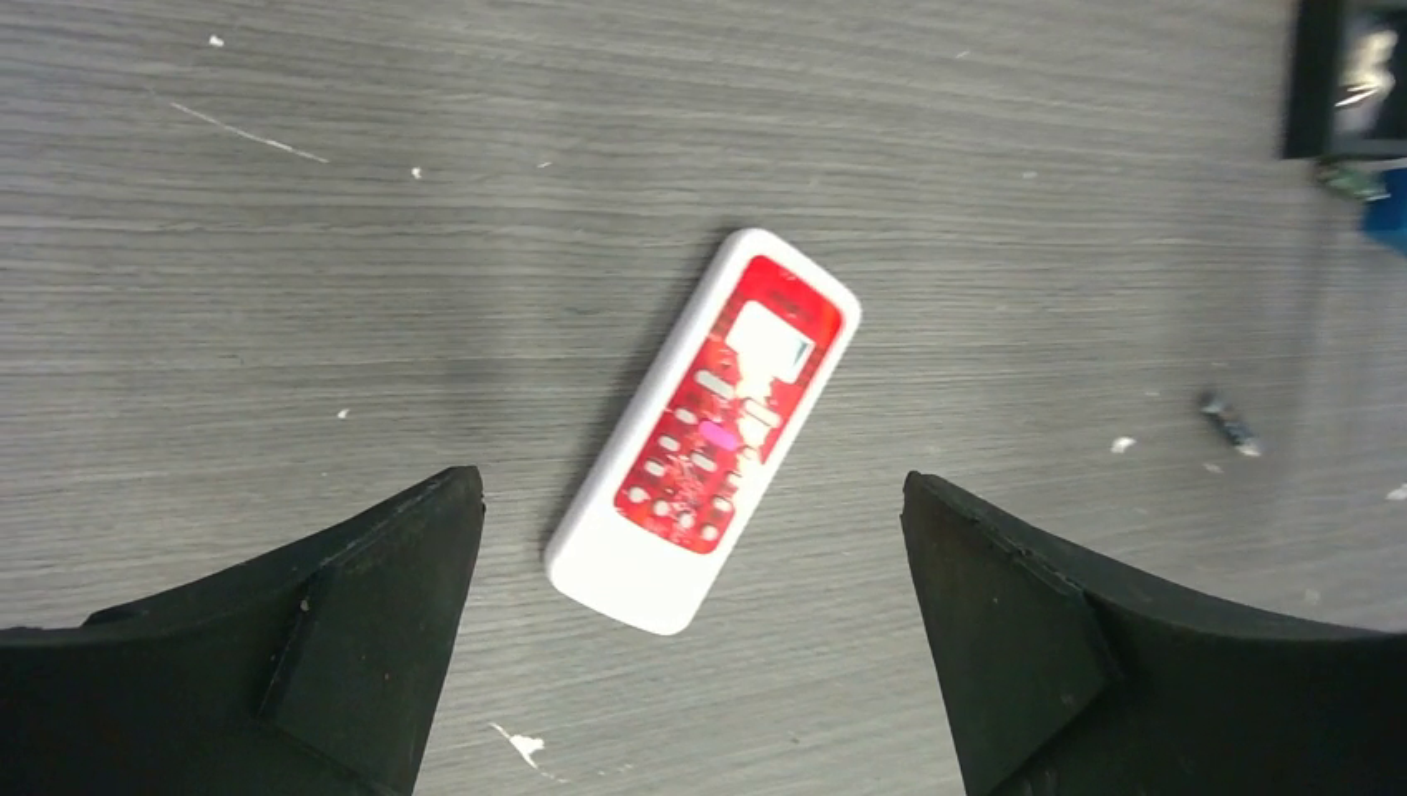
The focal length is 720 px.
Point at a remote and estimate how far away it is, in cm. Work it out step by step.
Pixel: (647, 534)
Opposite edges: (603, 612), (804, 257)
Apparent size = √((804 − 603)² + (612 − 257)²) = 408 px
Actual size ≈ 13.2 cm
Depth = focal length × actual size / apparent size = 720 × 13.2 / 408 = 23.3 cm
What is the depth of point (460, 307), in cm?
21.5
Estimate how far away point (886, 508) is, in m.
0.281
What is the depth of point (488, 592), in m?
0.231
